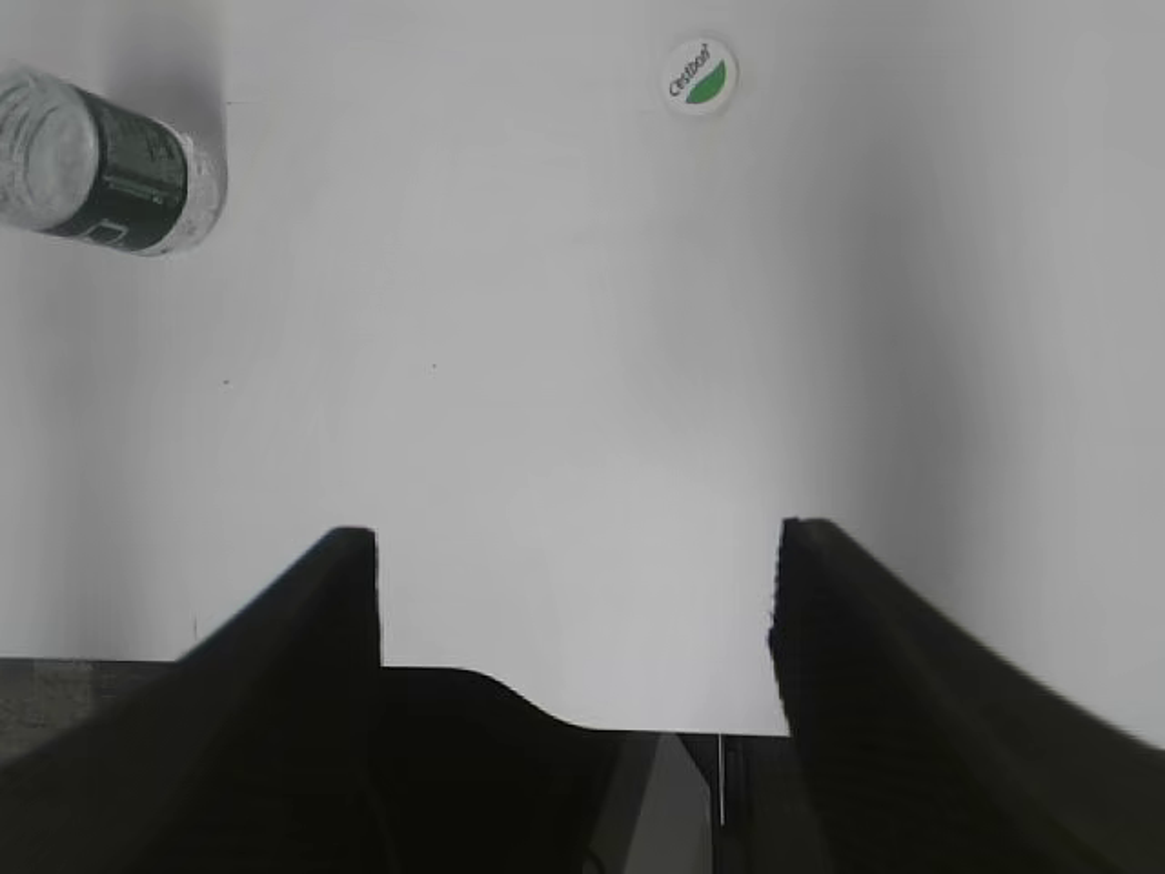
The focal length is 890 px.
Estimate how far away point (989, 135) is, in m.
0.352
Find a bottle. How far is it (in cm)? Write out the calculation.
Position in the image: (95, 172)
Endpoints: (88, 241), (117, 107)
Span in pixels = sqrt((117 - 88)**2 + (241 - 107)**2) = 137 px
True span ~ 5.2 cm
Depth = focal length * true span / span in pixels = 890 * 5.2 / 137 = 33.8 cm
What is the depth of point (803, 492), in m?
0.371
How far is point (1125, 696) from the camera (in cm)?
35.3
